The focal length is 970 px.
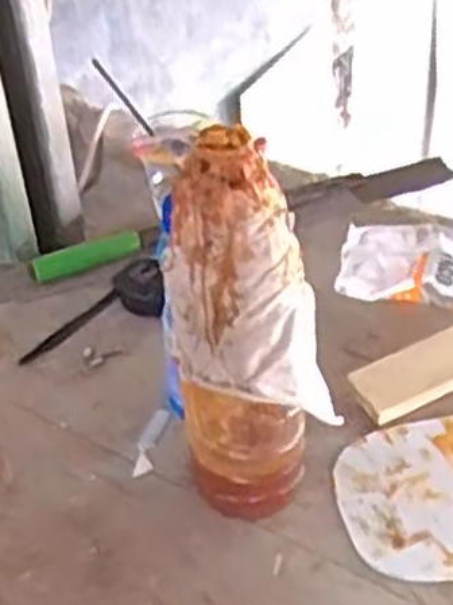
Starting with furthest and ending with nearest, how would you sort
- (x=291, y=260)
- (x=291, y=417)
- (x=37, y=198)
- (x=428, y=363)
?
(x=37, y=198), (x=428, y=363), (x=291, y=417), (x=291, y=260)

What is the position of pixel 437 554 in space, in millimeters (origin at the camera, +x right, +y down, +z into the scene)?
(153, 183, 695)

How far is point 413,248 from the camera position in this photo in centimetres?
90.8

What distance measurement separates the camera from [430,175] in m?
1.065

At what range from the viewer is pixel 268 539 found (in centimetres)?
71.2

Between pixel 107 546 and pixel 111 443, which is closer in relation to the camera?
pixel 107 546

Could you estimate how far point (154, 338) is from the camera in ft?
2.881

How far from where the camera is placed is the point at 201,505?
2.418ft

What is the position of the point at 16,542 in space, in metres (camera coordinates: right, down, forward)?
(-0.157, 0.180, 0.722)

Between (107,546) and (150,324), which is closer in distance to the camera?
(107,546)

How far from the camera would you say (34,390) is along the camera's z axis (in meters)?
0.855

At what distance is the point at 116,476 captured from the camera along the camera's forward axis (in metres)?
0.771

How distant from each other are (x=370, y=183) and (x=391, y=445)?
0.344m

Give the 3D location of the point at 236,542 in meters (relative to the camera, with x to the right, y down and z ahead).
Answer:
(0.008, 0.178, 0.712)

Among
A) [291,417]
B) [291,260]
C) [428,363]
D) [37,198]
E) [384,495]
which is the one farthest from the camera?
[37,198]

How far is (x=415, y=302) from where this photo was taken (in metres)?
0.889

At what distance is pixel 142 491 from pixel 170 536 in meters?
0.051

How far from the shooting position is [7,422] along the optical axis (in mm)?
829

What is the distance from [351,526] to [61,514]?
0.727 feet

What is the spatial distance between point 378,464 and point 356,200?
34.7 centimetres

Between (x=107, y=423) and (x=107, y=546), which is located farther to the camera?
(x=107, y=423)

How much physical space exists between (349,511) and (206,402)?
0.142 meters

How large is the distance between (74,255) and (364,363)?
1.001 feet
